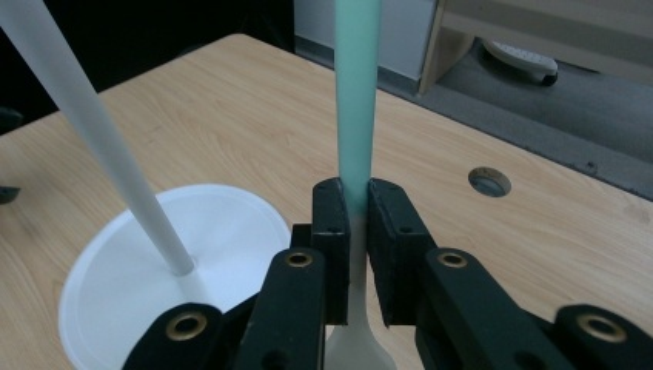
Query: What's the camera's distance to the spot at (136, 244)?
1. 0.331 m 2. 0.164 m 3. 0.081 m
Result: 1
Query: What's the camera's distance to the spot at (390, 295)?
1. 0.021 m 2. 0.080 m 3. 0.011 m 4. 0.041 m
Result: 2
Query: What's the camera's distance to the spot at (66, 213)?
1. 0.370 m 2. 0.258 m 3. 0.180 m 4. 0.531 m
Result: 1
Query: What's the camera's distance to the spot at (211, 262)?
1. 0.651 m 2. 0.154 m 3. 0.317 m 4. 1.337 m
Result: 3
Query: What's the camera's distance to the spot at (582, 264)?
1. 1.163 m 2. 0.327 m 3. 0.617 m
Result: 2
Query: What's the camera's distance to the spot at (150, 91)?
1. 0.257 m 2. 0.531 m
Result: 2
